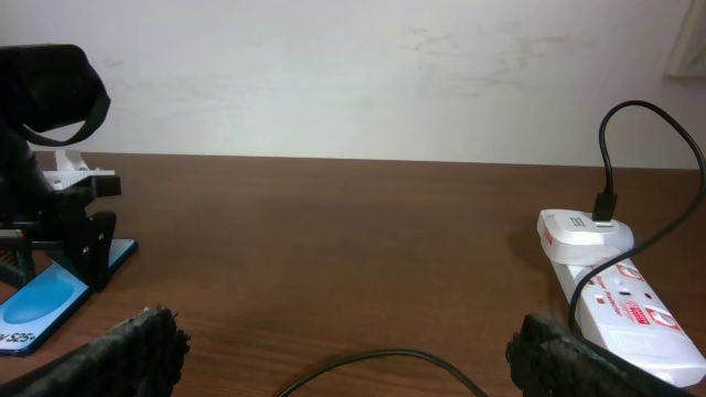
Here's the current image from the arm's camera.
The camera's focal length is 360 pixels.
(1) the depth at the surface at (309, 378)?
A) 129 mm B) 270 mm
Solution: B
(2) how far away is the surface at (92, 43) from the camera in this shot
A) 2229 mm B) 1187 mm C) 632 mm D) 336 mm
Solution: C
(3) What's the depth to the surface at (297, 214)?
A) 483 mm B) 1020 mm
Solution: A
